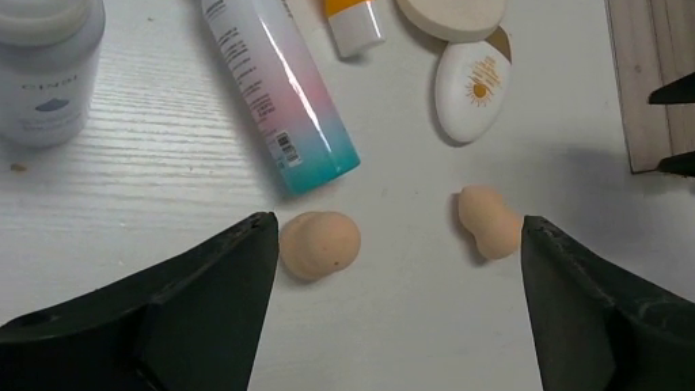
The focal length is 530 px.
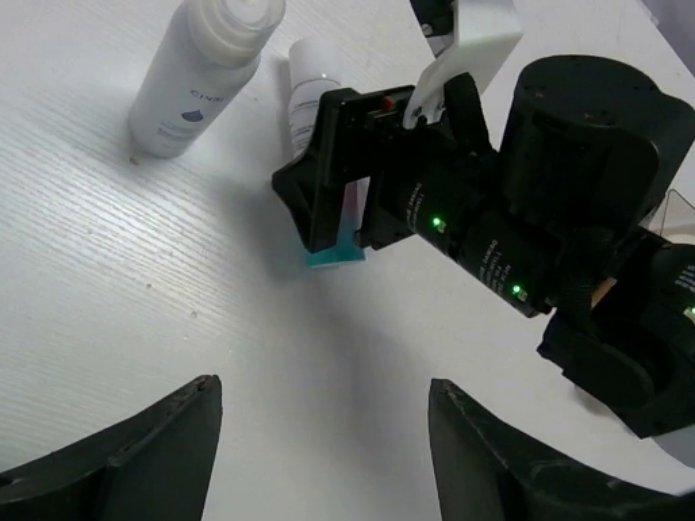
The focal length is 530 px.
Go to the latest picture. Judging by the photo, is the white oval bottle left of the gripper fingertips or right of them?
left
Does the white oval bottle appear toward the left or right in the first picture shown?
right
